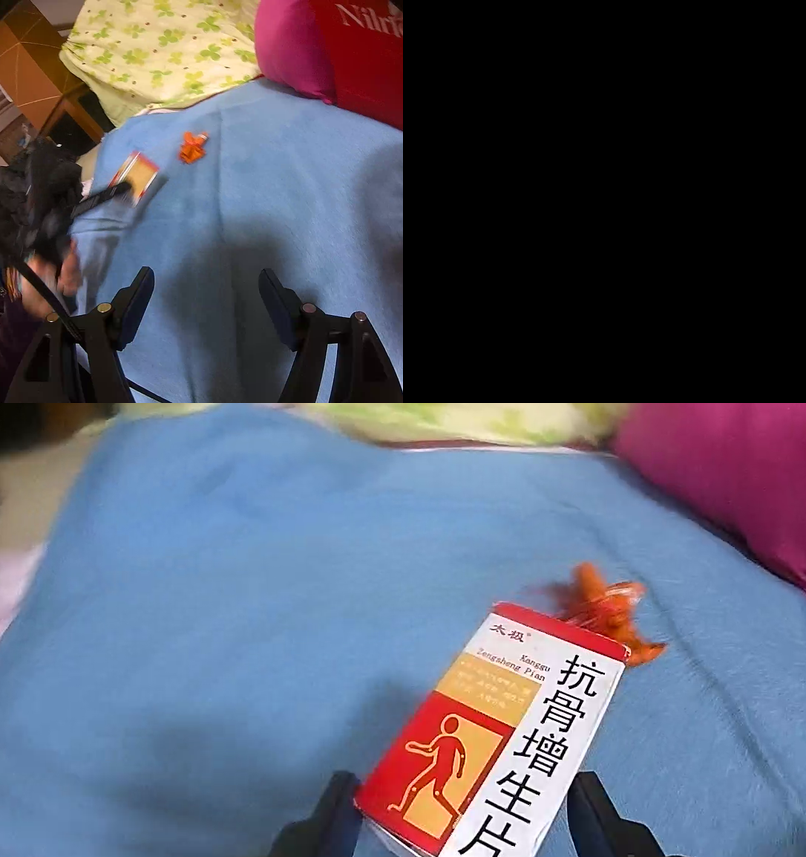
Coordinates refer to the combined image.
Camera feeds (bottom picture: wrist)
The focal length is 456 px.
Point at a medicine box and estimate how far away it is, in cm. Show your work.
Position in the image: (500, 750)
Edges: (421, 705), (572, 780)
Span in pixels = √((572 - 421)² + (780 - 705)²) = 169 px
Real span ≈ 4.7 cm
Distance = focal length · real span / span in pixels = 456 · 4.7 / 169 = 12.7 cm
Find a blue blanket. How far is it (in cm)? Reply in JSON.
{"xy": [202, 639], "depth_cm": 25.3}
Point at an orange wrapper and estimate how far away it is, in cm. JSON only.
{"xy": [611, 612], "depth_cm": 25.5}
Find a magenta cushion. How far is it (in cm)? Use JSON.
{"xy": [774, 431], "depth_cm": 33.0}
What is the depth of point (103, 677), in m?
0.221
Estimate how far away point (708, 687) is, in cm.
24.6
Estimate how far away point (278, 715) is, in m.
0.219
